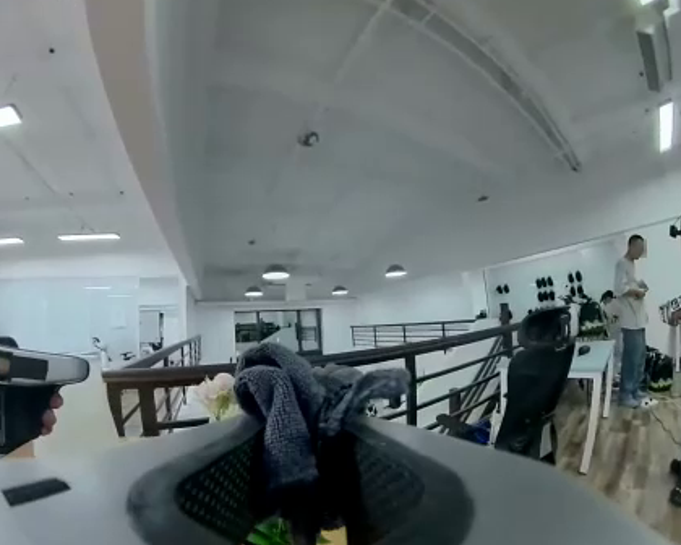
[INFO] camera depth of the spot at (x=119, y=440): 0.58 metres.
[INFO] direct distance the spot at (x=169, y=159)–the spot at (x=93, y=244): 4.68 metres.
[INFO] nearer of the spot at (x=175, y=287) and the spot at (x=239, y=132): The spot at (x=239, y=132).
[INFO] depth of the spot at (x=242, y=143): 2.77 metres.
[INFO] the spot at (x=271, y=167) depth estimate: 3.31 metres.
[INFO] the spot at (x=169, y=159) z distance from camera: 1.23 metres.
